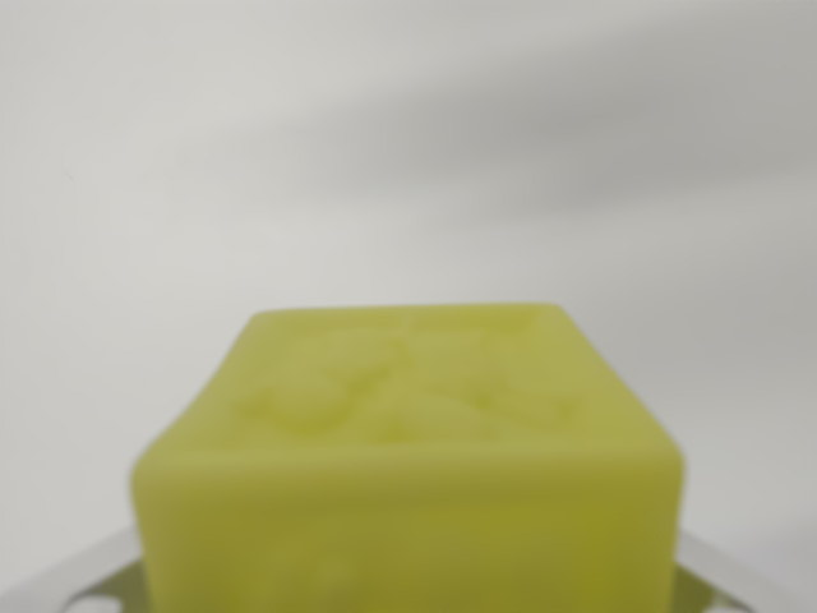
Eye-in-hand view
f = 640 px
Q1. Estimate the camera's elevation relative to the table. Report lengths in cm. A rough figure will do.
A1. 36 centimetres.

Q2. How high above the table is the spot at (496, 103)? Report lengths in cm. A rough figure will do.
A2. 0 centimetres.

